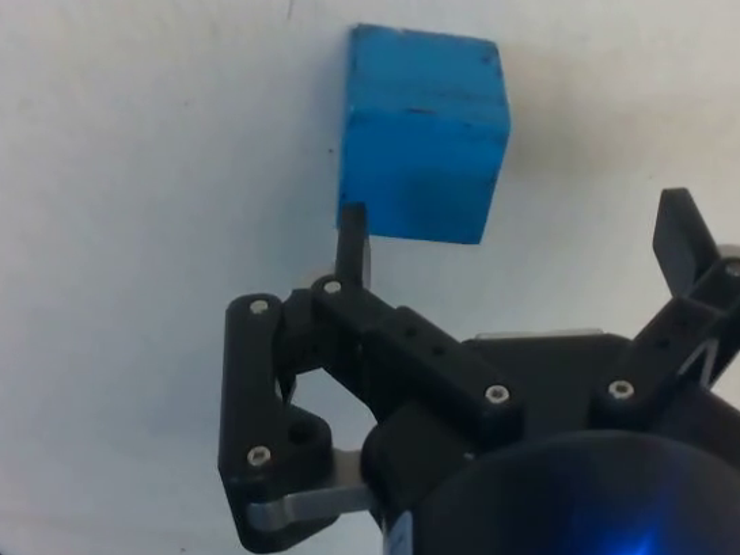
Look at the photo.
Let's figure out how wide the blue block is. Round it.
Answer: Somewhere near 5 cm.
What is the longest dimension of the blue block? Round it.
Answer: 7 cm, roughly.
